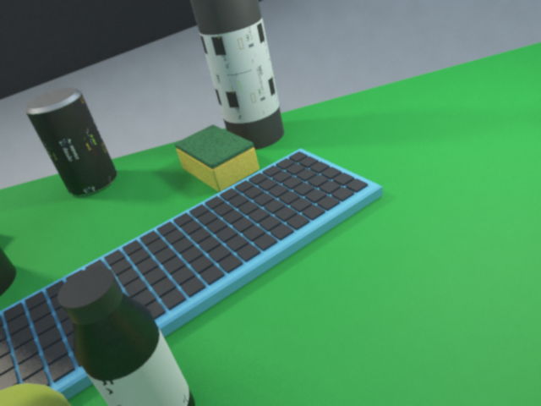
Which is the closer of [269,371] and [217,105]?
[269,371]

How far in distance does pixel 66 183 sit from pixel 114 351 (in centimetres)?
38.8

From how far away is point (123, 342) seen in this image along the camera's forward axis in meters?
0.249

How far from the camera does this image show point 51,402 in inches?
11.06

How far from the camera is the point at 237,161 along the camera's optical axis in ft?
1.737

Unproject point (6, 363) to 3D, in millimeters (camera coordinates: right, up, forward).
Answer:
(-205, -124, 359)

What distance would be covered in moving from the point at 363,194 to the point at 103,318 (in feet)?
0.932

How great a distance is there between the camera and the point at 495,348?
1.006ft

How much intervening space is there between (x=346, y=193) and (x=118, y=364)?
0.901 ft

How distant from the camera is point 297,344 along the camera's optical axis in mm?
340

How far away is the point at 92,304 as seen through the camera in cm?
23.5

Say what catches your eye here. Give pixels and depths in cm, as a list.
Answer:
- can [72, 140]: 54.3 cm
- bottle [121, 343]: 24.8 cm

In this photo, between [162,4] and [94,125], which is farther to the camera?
[162,4]

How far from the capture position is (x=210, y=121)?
225.0cm

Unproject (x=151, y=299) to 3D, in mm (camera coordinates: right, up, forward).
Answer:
(-99, -80, 385)

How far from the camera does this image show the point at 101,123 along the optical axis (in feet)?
8.281

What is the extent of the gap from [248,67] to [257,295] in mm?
281

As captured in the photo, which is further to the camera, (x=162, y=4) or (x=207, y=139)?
(x=162, y=4)
